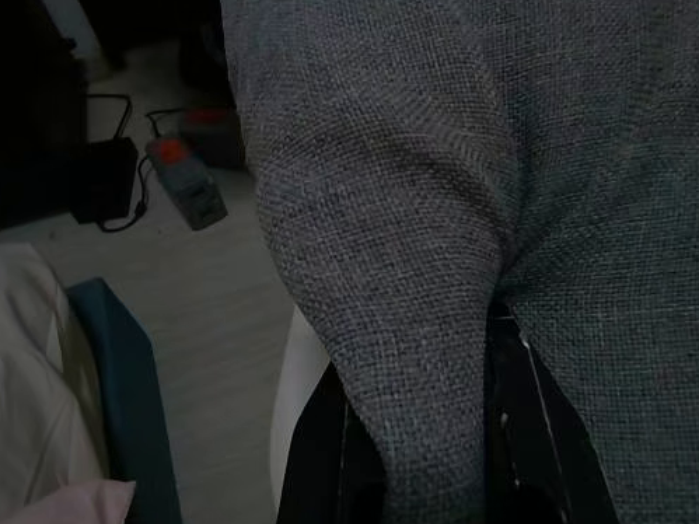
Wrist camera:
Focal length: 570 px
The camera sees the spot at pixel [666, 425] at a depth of 88 mm.
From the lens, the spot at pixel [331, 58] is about 96 mm away.
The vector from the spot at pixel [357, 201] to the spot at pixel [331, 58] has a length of 29 mm.
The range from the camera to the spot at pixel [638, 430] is 89 mm.
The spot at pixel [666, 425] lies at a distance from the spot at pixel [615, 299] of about 22 mm.
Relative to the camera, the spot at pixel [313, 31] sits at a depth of 100 mm.
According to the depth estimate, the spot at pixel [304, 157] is 89 mm from the camera.
